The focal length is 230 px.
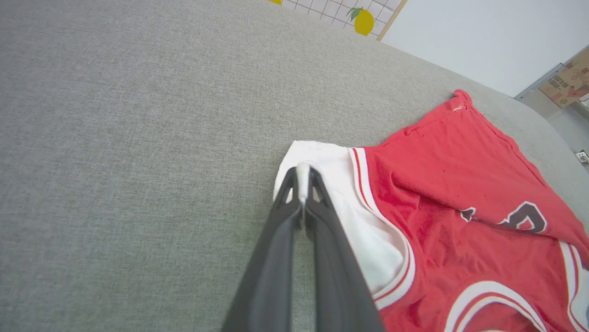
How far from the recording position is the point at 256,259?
0.062 metres

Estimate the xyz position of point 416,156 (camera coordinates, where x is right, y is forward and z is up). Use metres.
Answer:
(0.127, 0.232, 0.002)

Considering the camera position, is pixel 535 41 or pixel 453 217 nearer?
pixel 453 217

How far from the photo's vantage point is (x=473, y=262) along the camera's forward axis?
186mm

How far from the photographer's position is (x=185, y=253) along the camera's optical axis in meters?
0.131

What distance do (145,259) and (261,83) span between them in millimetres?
168

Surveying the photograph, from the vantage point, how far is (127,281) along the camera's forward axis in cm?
11.7

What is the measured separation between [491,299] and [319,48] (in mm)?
313

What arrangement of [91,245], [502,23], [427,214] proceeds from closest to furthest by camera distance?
[91,245] < [427,214] < [502,23]

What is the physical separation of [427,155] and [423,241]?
102 mm

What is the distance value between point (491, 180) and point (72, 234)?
37.8cm

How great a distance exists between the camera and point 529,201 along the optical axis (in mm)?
254

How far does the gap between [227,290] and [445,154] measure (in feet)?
0.850

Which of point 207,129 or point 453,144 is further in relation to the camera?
point 453,144

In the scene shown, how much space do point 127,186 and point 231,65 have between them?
5.52 inches

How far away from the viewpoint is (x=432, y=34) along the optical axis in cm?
105.2

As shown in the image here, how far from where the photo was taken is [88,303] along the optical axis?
10.7cm

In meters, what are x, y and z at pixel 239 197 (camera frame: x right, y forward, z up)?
(-0.038, 0.156, -0.027)

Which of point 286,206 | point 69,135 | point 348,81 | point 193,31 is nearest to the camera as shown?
point 286,206

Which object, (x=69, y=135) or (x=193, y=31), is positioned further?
(x=193, y=31)

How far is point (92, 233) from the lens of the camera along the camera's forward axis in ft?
0.396

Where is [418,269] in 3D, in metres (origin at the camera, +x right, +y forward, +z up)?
(0.084, 0.147, -0.074)

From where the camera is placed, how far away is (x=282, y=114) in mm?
204
